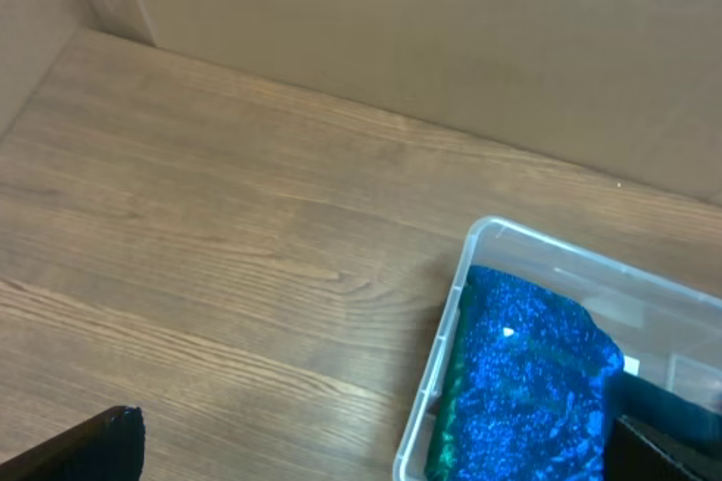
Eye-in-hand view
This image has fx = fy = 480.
[INFO] gripper tip distance to the container near (430, 400): 15 in
